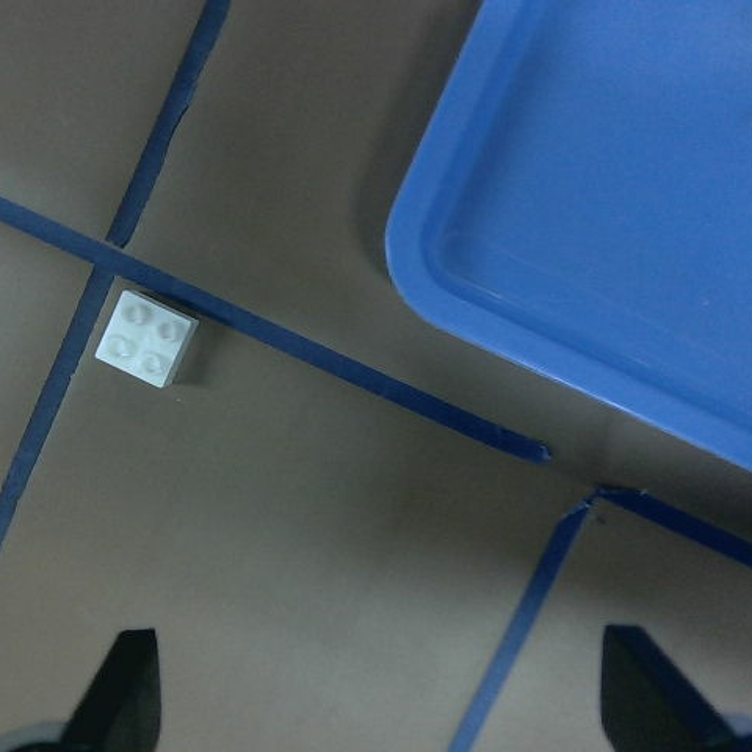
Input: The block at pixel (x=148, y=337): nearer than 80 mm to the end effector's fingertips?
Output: No.
